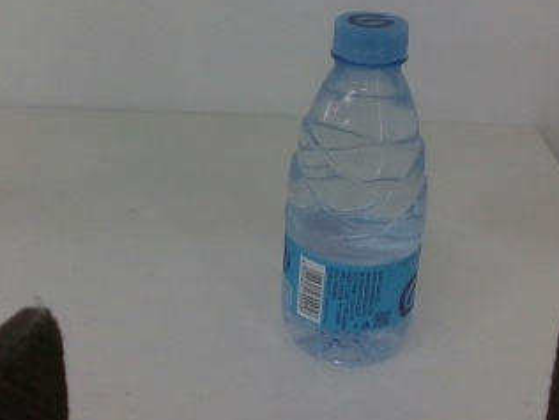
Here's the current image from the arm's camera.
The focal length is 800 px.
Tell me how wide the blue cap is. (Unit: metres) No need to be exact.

The real-world width of the blue cap is close to 0.03 m.

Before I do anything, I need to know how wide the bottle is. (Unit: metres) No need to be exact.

In reality, the bottle is 0.06 m wide.

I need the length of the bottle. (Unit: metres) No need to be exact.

In the real world, the longest dimension of the bottle is about 0.16 m.

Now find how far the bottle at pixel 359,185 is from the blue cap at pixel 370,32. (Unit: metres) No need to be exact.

The blue cap at pixel 370,32 and the bottle at pixel 359,185 are 0.07 m apart.

